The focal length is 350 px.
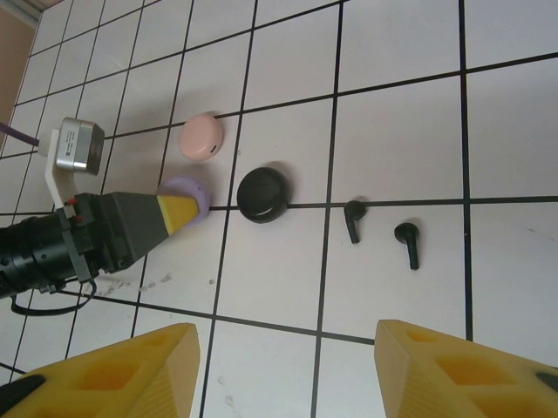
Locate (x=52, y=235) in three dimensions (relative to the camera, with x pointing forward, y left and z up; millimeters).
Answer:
(259, 171, -17)

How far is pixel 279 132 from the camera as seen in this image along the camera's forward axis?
32.1 cm

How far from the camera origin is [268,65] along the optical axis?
34.7 centimetres

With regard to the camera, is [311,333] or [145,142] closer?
[311,333]

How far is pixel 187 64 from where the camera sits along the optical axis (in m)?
0.408

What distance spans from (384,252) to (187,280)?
18.7cm

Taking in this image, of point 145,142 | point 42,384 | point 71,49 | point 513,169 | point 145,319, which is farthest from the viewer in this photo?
point 71,49

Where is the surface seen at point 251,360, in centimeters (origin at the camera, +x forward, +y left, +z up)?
(27.9, 2.2, -12.1)

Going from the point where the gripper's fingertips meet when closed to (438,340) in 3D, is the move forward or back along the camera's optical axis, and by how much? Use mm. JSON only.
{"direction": "back", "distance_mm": 17}

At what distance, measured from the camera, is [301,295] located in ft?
0.893

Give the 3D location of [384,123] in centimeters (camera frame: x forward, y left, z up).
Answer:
(27.5, -8.4, 7.2)

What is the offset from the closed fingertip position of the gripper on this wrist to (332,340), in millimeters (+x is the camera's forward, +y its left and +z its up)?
(159, -38, -60)

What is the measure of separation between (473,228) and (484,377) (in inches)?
7.22

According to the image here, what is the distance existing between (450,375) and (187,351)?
5.9cm

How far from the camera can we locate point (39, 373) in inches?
2.57

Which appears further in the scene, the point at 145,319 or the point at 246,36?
the point at 246,36

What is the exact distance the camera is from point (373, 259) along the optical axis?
252 mm

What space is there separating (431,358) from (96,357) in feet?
0.224

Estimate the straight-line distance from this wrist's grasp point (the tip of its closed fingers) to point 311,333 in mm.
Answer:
179

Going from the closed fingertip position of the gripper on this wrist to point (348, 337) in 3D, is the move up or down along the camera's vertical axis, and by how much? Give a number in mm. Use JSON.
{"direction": "down", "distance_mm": 56}

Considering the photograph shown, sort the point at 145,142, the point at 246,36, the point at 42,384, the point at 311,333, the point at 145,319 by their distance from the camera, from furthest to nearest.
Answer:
the point at 145,142
the point at 246,36
the point at 145,319
the point at 311,333
the point at 42,384

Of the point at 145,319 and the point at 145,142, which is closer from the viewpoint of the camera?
the point at 145,319

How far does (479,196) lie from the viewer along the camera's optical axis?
23.0 cm

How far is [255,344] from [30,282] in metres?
0.182

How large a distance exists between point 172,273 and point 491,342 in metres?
0.271

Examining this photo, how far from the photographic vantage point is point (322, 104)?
1.005 feet

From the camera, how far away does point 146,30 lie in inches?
18.45
